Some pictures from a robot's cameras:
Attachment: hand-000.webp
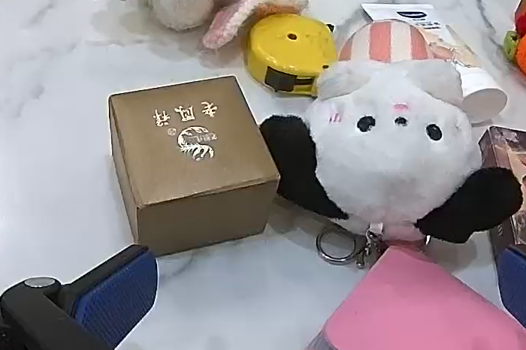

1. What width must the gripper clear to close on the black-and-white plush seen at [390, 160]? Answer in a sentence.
It measures about 7.9cm.
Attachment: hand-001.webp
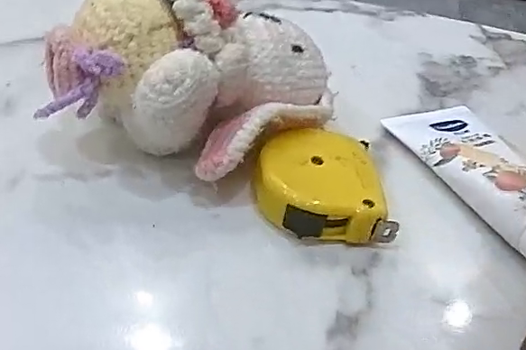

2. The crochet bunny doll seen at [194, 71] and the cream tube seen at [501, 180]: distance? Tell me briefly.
Looks like 14.0cm.
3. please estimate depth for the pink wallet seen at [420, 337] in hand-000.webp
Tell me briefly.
20.5cm, roughly.
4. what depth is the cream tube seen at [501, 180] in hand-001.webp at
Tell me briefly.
Close to 28.9cm.
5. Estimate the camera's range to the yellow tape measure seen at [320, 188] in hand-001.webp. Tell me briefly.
Roughly 26.1cm.
